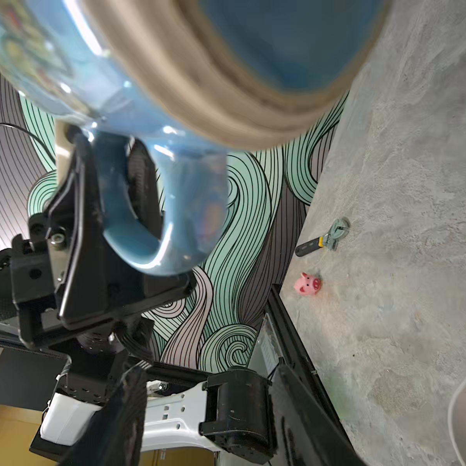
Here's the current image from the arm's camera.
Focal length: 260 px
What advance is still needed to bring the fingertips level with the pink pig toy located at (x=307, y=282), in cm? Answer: 29.2 centimetres
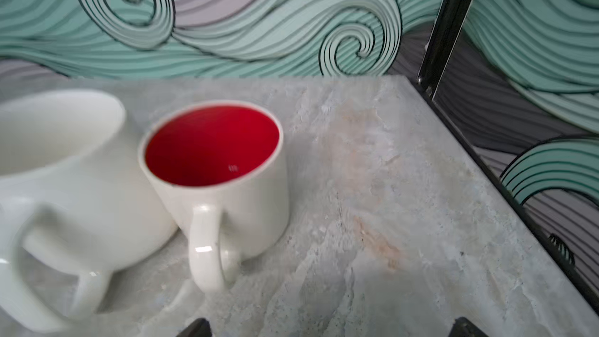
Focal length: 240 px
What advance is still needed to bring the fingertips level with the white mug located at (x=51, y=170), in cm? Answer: 5.1 centimetres
